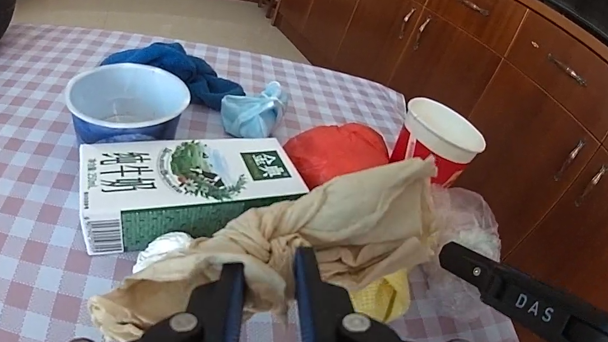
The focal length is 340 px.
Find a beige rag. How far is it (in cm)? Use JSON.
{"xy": [369, 224], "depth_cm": 11.4}
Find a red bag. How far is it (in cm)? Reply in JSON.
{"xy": [323, 153], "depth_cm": 22.0}
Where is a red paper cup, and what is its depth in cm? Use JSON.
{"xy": [460, 148], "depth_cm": 21.6}
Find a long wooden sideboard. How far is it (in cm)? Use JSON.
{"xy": [404, 17], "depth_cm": 111.1}
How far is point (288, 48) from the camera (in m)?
1.84
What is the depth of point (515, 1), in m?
0.70
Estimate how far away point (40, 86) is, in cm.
27.1
